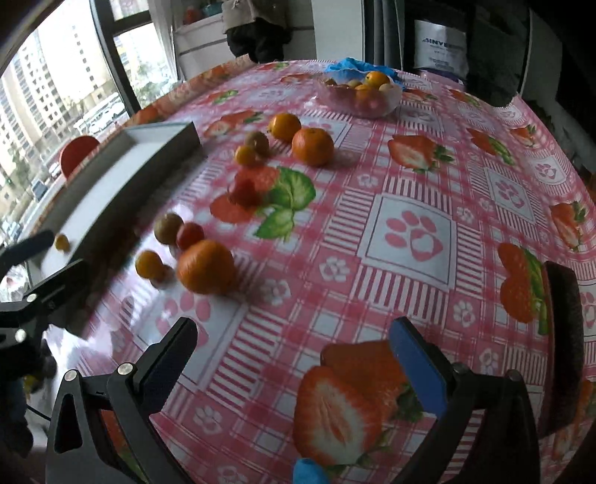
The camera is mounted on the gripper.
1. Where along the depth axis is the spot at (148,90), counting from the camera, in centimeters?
127.9 cm
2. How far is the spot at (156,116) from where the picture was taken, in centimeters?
35.2 cm
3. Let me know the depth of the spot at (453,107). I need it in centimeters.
28.5 cm
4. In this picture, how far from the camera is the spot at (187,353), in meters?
0.093 m
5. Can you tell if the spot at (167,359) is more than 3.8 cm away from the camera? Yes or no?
yes
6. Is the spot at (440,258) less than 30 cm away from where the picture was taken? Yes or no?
yes
